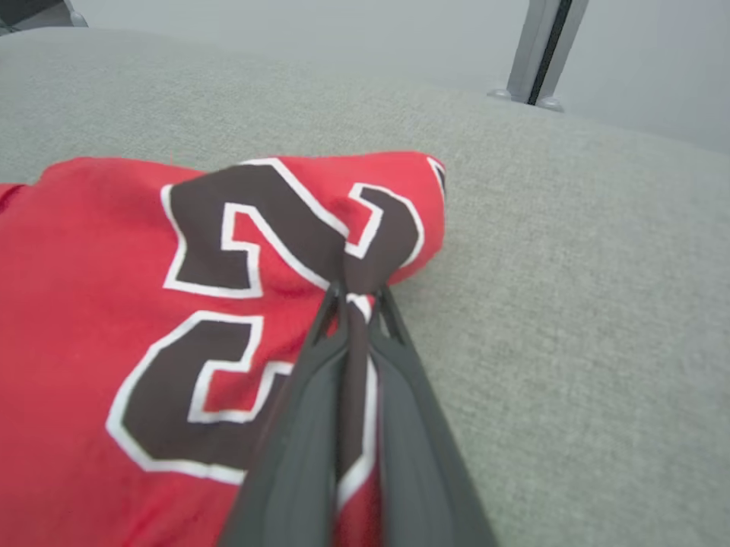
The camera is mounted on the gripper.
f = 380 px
From where this photo was taken, how far away is pixel 108,323? Answer: 128 mm.
please estimate depth for pixel 376,128 Answer: 229 mm.
How far away from the viewer does pixel 439,72 sit? Answer: Around 531 mm.
